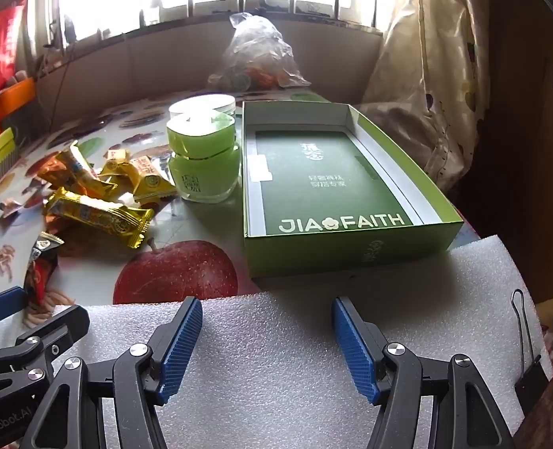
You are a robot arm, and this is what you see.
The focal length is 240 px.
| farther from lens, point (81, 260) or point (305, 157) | point (305, 157) |
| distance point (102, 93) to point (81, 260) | 25.6 inches |
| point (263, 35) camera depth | 16.4 inches |
